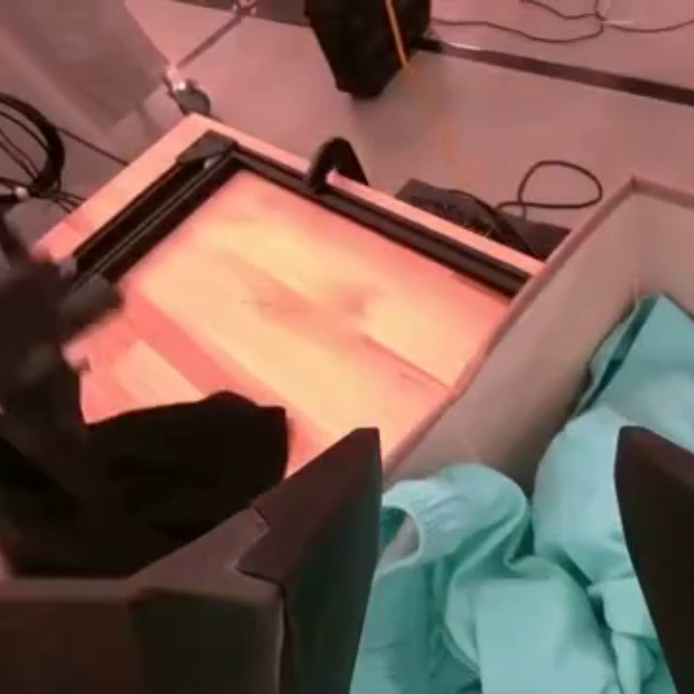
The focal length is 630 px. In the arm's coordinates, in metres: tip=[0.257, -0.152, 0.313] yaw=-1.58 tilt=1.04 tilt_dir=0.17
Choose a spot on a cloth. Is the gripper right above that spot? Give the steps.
Cloth: pixel (488, 581)
Where the gripper would land: (583, 661)
Offset right in the image ≈ -0.035 m
Offset up in the image ≈ 0.033 m
Image right, in the arm's axes = (cos(yaw), sin(yaw)) = (cos(-1.58), sin(-1.58)) = (-0.009, -1.000)
Image up, in the arm's axes = (-sin(yaw), cos(yaw)) = (1.000, -0.009)
Move = offset right × image right + offset up × image up = -0.035 × (-0.009, -1.000) + 0.033 × (1.000, -0.009) = (0.033, 0.035) m
Target = tip + move = (0.257, -0.152) + (0.033, 0.035) = (0.290, -0.117) m
Length of the move = √(0.033² + 0.035²) = 0.048 m
Lined up (within 0.02 m)? 0.048 ≥ 0.02, so no
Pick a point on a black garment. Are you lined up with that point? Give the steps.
Black garment: pixel (184, 461)
Where the gripper would land: (583, 661)
Offset right in the image ≈ -0.301 m
Offset up in the image ≈ 0.181 m
Image right, in the arm's axes = (cos(yaw), sin(yaw)) = (cos(-1.58), sin(-1.58)) = (-0.009, -1.000)
Image up, in the arm's axes = (-sin(yaw), cos(yaw)) = (1.000, -0.009)
Move = offset right × image right + offset up × image up = -0.301 × (-0.009, -1.000) + 0.181 × (1.000, -0.009) = (0.184, 0.299) m
Target = tip + move = (0.257, -0.152) + (0.184, 0.299) = (0.441, 0.147) m
Length of the move = √(0.184² + 0.299²) = 0.351 m
Lined up (within 0.02 m)? 0.351 ≥ 0.02, so no
